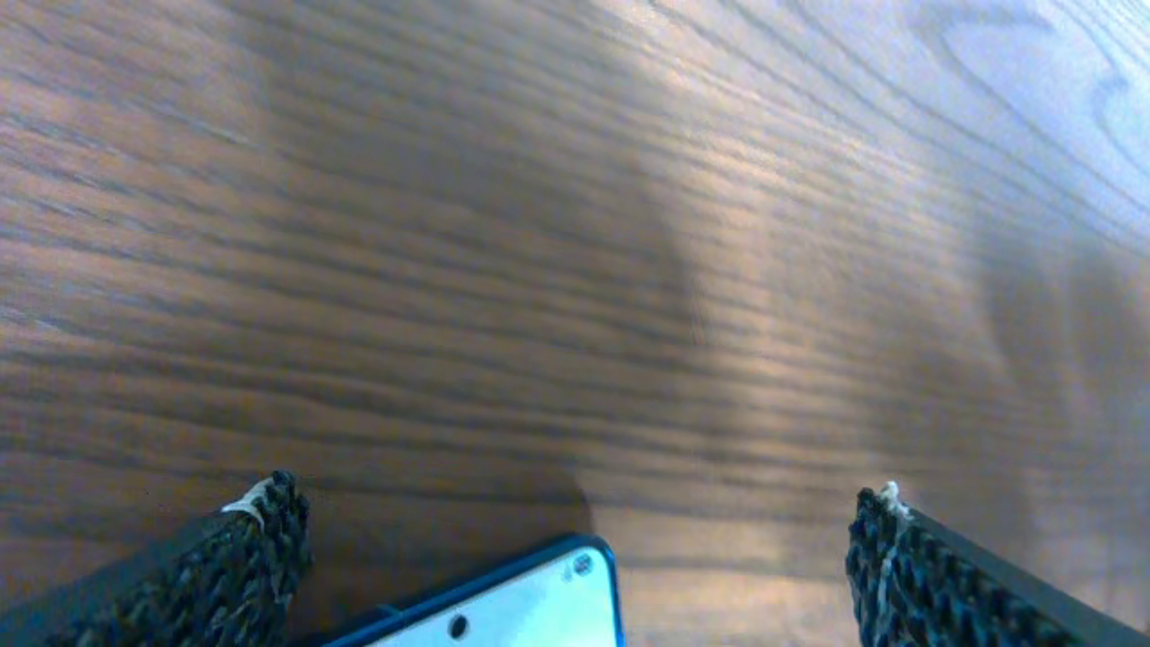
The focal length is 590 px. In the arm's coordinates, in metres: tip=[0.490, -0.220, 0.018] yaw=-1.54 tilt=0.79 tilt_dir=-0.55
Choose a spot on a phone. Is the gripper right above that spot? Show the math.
Phone: at (541, 601)
Spot straight below the gripper: (513, 512)
Offset right in the image ≈ 0.002 m
Offset up in the image ≈ -0.015 m
Image right, in the arm's axes = (cos(yaw), sin(yaw)) = (cos(-1.54), sin(-1.54)) = (0.031, -1.000)
Image up, in the arm's axes = (-sin(yaw), cos(yaw)) = (1.000, 0.031)
Move = offset right × image right + offset up × image up = 0.002 × (0.031, -1.000) + (-0.015) × (1.000, 0.031) = (-0.015, -0.002) m
Target = tip + move = (0.490, -0.220) + (-0.015, -0.002) = (0.475, -0.222) m
Length of the move = √((-0.015)² + (-0.002)²) = 0.015 m
Lined up (within 0.02 m)? 0.015 < 0.02, so yes
